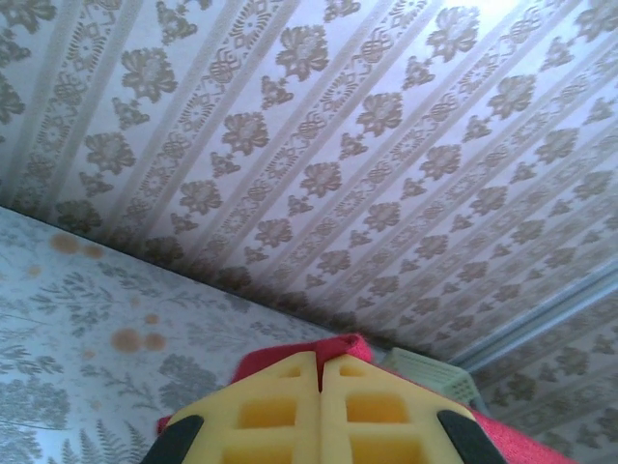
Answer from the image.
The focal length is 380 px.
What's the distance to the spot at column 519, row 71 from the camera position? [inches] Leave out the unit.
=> 20.4
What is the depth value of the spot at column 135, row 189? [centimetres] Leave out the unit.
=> 57.4
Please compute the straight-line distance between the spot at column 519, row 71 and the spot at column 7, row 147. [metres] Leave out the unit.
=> 0.712
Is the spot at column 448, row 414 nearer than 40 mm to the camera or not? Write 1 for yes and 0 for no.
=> 0
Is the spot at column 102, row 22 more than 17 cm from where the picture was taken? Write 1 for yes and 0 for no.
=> 1
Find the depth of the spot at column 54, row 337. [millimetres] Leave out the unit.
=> 476
